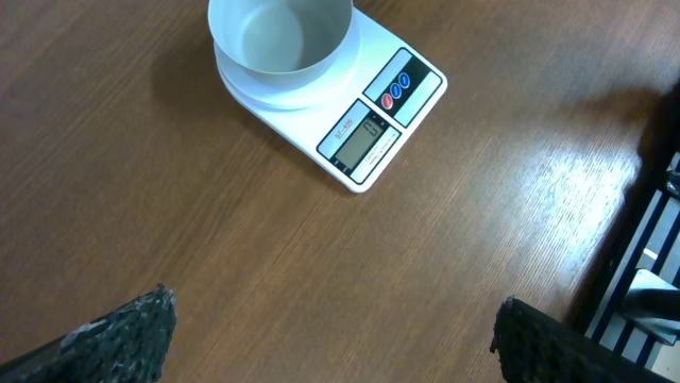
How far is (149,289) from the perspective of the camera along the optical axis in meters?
0.32

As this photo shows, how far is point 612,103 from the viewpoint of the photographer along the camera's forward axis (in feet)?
1.20

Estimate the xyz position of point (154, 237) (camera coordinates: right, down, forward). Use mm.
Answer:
(-177, 43, 326)

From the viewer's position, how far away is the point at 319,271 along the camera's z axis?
12.68 inches

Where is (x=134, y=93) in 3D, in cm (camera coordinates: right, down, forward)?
(-21.6, -10.3, 35.8)

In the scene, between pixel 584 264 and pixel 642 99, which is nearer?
pixel 584 264

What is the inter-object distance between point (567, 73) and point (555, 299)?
23.8cm

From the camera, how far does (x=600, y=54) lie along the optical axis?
1.235 feet

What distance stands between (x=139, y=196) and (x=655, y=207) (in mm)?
495

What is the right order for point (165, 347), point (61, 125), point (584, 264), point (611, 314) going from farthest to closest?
1. point (61, 125)
2. point (584, 264)
3. point (611, 314)
4. point (165, 347)

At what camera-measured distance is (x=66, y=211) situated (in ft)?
1.08

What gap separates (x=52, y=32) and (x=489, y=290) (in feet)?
1.73

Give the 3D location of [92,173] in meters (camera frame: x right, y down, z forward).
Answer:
(-0.246, -0.018, 0.339)

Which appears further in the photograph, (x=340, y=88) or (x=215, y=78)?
(x=215, y=78)

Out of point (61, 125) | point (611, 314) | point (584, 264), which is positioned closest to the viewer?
point (611, 314)

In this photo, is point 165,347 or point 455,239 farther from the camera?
point 455,239

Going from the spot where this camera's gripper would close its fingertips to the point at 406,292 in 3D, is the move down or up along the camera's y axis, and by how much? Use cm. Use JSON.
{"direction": "down", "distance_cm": 5.9}

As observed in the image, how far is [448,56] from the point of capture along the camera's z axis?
14.67 inches

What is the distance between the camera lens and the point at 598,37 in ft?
1.25

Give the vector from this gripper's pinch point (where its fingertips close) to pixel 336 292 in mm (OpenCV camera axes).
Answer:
(-3, 58, 223)

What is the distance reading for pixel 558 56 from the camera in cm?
37.5

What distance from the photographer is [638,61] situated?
0.38 metres

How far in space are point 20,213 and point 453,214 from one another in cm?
41.8

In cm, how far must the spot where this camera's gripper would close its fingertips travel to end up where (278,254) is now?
23.8

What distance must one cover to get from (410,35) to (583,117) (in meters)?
0.20

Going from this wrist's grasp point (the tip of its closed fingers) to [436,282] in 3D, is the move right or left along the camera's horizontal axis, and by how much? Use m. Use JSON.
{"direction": "right", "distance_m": 0.090}

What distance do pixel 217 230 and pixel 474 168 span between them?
10.23 inches
